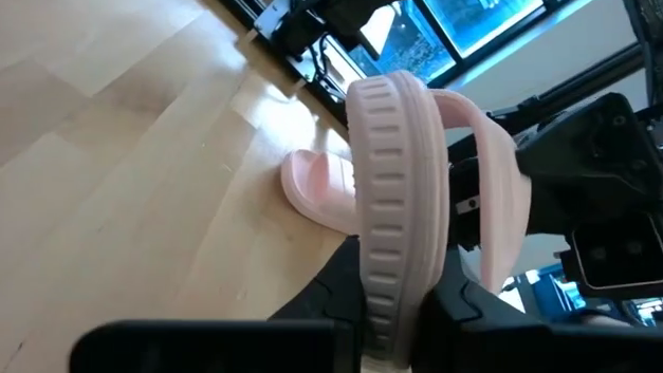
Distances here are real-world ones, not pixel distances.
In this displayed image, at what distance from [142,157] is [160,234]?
73mm

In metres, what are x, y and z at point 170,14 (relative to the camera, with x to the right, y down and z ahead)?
(-0.199, -0.214, 0.427)

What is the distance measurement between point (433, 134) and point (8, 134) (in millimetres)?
298

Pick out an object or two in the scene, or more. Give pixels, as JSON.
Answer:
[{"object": "strap", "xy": [493, 199]}]

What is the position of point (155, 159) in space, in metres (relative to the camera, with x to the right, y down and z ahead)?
(-0.162, -0.025, 0.317)

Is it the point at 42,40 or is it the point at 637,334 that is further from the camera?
the point at 42,40

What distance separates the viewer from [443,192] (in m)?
0.069

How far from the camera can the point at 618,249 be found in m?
0.204

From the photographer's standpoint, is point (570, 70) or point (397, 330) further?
point (570, 70)

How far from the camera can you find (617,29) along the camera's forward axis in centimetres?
258.1

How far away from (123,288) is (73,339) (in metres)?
0.041

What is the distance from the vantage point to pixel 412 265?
0.229 ft

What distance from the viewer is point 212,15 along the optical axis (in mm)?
494

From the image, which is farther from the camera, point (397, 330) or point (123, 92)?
point (123, 92)

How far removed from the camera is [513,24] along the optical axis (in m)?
3.045

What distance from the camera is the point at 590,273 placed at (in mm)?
210

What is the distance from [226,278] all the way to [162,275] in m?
0.059

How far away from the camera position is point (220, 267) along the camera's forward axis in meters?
0.315
